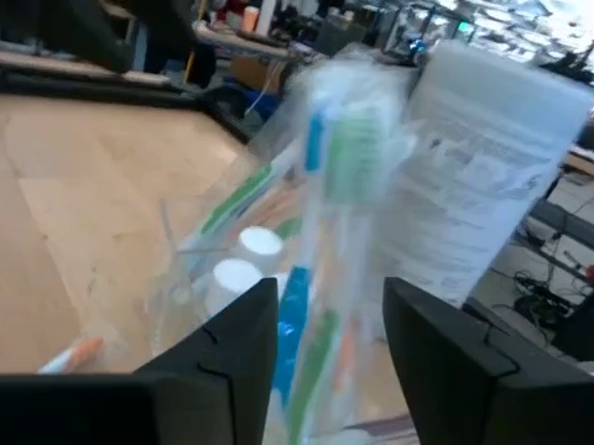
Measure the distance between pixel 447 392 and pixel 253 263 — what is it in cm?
13.2

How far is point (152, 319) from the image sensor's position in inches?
10.26

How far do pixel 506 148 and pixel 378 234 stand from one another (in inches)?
3.98

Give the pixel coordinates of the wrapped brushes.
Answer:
(334, 161)

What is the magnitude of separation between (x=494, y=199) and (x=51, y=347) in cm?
27.7

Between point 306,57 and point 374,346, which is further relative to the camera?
point 306,57

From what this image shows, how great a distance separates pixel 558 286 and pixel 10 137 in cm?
289.8

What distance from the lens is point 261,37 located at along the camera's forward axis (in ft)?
8.638

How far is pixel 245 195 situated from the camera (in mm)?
233

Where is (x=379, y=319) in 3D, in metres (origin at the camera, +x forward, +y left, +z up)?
(0.308, -0.063, -0.075)

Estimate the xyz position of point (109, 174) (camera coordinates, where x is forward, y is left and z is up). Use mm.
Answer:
(401, 189, 48)

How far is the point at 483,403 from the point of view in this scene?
0.061 metres

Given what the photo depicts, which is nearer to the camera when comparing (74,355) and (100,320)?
(74,355)

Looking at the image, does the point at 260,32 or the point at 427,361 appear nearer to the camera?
the point at 427,361

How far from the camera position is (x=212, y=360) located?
0.062 metres

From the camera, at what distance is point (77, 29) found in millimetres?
151

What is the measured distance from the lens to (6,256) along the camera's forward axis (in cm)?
26.6

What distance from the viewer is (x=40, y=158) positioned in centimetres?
38.4
